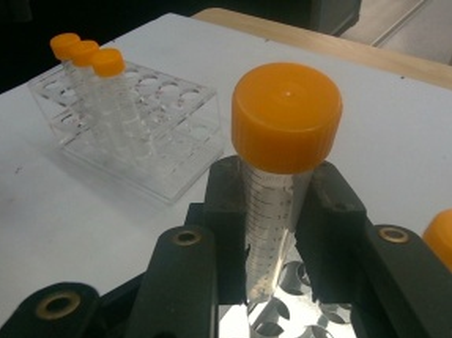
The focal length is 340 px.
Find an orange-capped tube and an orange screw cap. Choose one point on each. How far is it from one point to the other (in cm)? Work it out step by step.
Orange-capped tube: at (285, 98), depth ≈ 6.9 cm
Orange screw cap: at (107, 62), depth ≈ 22.6 cm
Gap in the image plane ≈ 11.9 cm
Depth gap = 22.6 - 6.9 = 15.7 cm
Straight-line distance = √(gap in the image plane² + depth gap²) = √(11.9² + 15.7²) = 19.7 cm
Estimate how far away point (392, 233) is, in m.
0.075
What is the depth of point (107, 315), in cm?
6.5
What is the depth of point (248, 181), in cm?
8.3
